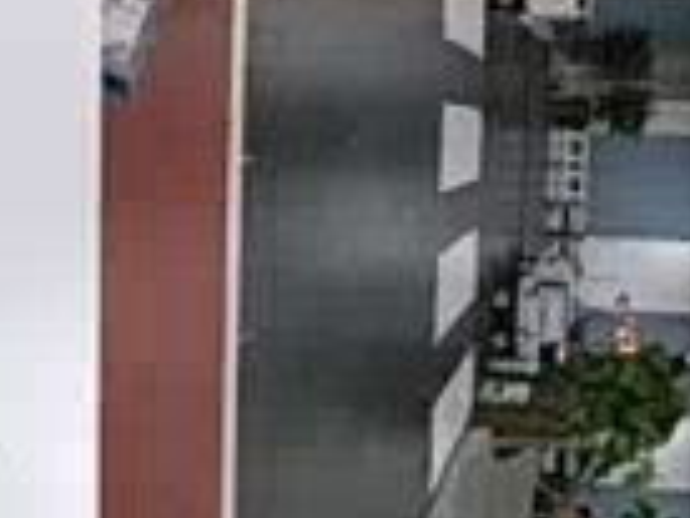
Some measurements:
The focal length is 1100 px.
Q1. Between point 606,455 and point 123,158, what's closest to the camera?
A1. Point 123,158.

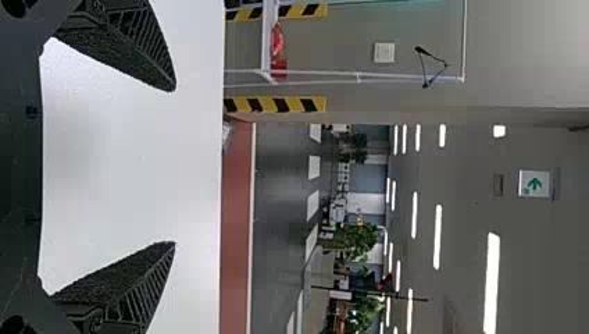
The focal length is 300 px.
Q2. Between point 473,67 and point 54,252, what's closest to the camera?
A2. Point 54,252.

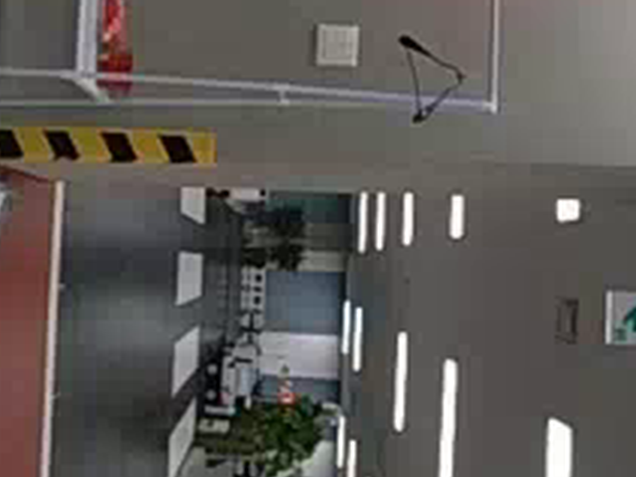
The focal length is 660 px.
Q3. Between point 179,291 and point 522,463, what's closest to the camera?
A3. Point 522,463.

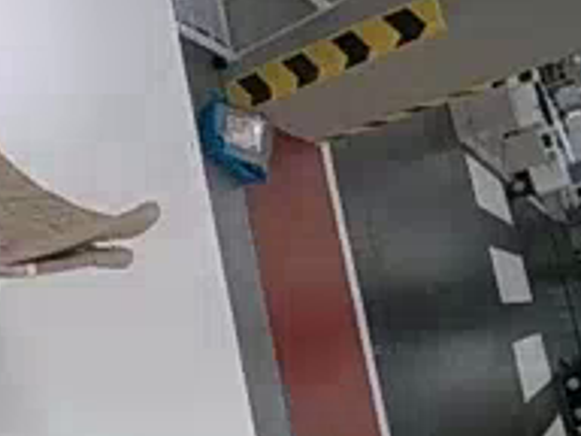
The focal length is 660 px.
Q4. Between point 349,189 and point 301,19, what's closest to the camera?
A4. Point 301,19.

